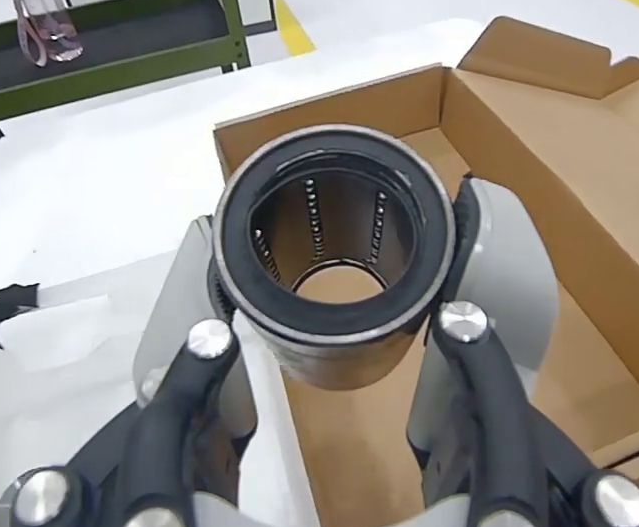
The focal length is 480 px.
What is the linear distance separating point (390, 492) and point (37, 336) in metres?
0.220

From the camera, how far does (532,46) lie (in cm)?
40.8

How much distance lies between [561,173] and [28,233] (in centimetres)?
45.1

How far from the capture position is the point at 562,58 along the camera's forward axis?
0.427 metres

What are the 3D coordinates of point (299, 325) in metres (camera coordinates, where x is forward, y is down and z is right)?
(0.099, 0.012, -0.005)

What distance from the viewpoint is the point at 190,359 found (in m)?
0.088

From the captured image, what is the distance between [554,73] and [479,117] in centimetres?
12.9

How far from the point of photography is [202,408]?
0.082 meters

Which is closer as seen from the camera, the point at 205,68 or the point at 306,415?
the point at 306,415

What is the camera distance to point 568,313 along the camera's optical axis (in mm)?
320

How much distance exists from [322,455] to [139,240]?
24.2 cm

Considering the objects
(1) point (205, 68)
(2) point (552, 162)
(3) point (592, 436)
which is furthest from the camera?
(1) point (205, 68)

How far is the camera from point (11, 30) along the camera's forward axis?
42.04 inches

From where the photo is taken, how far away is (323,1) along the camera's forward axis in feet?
6.576

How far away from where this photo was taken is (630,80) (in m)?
0.467

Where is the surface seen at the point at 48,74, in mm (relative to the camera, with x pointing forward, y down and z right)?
(976, -388, -565)

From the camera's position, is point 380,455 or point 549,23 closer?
point 380,455

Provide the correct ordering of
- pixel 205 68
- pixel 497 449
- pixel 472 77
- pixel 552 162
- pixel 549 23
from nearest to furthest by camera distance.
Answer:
pixel 497 449 < pixel 552 162 < pixel 472 77 < pixel 205 68 < pixel 549 23

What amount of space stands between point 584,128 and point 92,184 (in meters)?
0.460

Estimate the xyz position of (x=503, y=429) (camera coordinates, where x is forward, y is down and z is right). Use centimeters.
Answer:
(7.2, 2.5, 2.7)

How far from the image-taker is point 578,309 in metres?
0.320

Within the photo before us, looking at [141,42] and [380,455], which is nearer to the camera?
[380,455]

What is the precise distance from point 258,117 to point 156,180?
13.4cm
